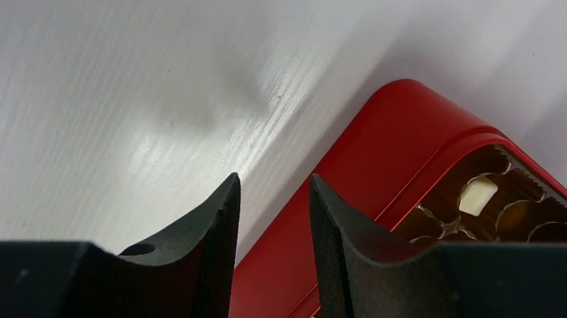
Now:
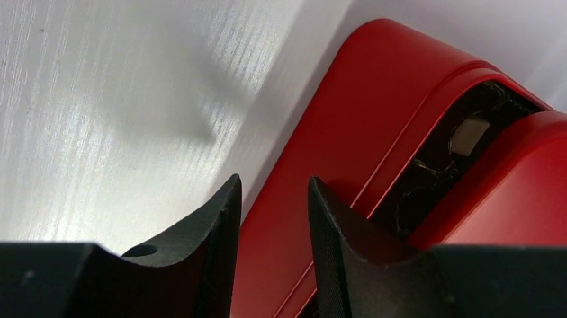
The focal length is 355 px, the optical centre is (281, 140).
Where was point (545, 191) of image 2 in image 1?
out of view
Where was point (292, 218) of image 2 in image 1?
hidden
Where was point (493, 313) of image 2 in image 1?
on the gripper
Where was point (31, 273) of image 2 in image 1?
on the gripper
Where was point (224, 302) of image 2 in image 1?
on the gripper
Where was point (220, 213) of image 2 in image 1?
on the gripper
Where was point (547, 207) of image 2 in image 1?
out of view
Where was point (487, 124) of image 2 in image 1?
moved
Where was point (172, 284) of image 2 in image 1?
on the gripper
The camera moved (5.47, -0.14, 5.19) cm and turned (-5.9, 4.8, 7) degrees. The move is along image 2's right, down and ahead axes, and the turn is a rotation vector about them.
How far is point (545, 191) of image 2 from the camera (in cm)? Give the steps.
In image 1: out of view, so can't triangulate
Depth by eye ≈ 13.6 cm
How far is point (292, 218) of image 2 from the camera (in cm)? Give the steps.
In image 1: hidden, so can't triangulate
Depth by eye ≈ 16.0 cm
